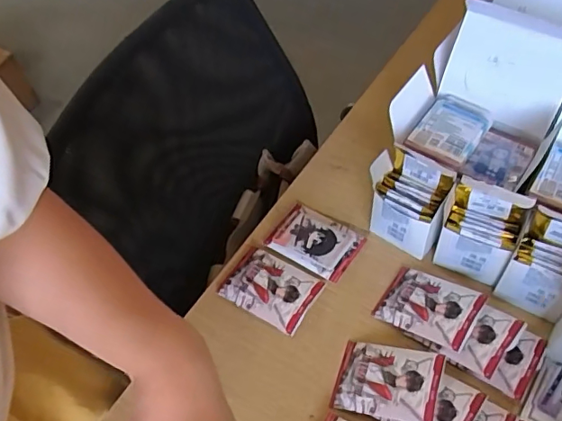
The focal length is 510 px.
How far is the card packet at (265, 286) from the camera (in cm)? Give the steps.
Endpoints: (234, 267), (308, 310)
True size ≈ 9.7 cm
Size in the image = √((308 − 234)² + (310 − 267)²) = 86 px
Distance = focal length × true size / size in the image = 510 × 9.7 / 86 = 57.5 cm
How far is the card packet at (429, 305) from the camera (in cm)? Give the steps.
Endpoints: (387, 288), (471, 327)
True size ≈ 9.9 cm
Size in the image = √((471 − 387)² + (327 − 288)²) = 93 px
Distance = focal length × true size / size in the image = 510 × 9.9 / 93 = 54.3 cm
